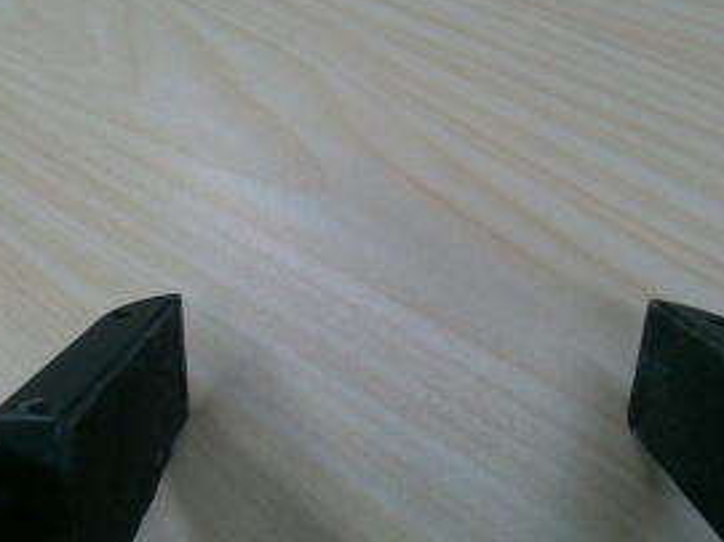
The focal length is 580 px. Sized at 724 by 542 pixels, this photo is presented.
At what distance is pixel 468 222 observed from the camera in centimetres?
12.5

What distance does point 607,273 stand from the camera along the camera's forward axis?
0.393ft

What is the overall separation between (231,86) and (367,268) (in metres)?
0.062

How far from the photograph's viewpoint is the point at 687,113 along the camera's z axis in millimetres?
142

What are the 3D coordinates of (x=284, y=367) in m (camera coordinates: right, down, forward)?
(-0.015, 0.018, 0.109)

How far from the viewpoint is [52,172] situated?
13.1cm

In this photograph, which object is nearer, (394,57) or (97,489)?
(97,489)

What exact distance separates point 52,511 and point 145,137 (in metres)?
0.100

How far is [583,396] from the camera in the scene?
107 mm

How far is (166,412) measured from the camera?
0.267 feet

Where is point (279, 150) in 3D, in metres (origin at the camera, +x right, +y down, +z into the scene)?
(-0.019, -0.028, 0.135)

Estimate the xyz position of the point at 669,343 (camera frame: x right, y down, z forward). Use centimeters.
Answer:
(4.3, 1.0, 8.1)

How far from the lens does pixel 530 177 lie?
0.432 ft

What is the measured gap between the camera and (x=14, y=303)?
0.114m

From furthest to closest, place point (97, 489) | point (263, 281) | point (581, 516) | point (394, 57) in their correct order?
1. point (394, 57)
2. point (263, 281)
3. point (581, 516)
4. point (97, 489)

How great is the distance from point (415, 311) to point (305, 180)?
0.040 m

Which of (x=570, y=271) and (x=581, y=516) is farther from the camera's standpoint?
(x=570, y=271)

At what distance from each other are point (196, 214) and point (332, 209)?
0.097 feet

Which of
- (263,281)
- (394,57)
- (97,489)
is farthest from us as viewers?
(394,57)

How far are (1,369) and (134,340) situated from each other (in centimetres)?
5.5

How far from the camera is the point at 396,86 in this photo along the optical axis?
0.477 ft

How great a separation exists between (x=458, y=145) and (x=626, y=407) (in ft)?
0.220

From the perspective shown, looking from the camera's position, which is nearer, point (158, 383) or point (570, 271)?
point (158, 383)
